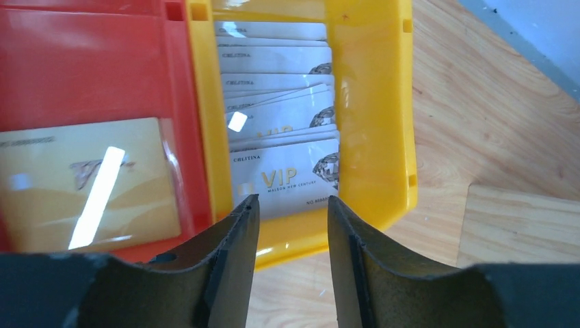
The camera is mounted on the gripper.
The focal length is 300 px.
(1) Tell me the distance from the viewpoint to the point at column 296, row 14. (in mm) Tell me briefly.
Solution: I'd say 208 millimeters.
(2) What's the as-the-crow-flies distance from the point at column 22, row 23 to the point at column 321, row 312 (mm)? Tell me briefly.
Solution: My estimate is 281 millimeters.
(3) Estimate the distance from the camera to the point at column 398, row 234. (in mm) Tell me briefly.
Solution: Somewhere near 278 millimeters.
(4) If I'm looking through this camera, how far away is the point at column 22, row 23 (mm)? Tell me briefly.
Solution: I'd estimate 155 millimeters.
